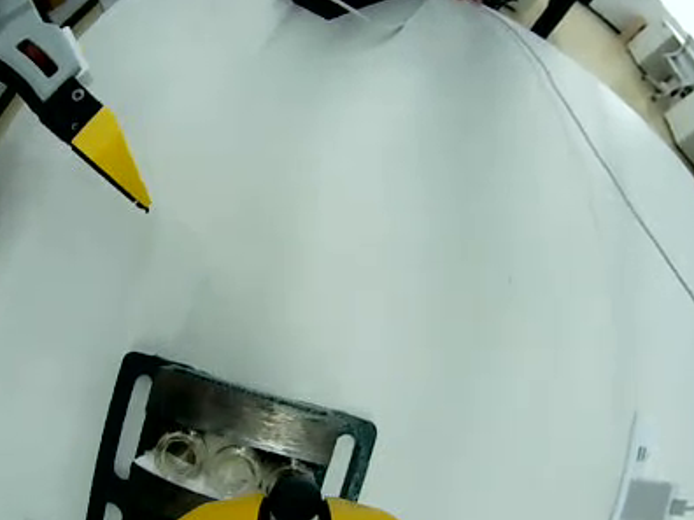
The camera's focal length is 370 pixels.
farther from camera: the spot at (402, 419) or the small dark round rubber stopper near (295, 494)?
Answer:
The spot at (402, 419) is further away.
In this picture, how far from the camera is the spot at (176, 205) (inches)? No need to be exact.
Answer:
Close to 8 in.
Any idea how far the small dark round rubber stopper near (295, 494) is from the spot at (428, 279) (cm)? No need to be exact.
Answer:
I'd say 15 cm.
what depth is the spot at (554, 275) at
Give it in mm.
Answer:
Roughly 252 mm.
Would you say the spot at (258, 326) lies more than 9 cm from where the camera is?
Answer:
yes
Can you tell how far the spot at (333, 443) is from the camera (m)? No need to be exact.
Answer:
The spot at (333, 443) sits about 0.14 m away.
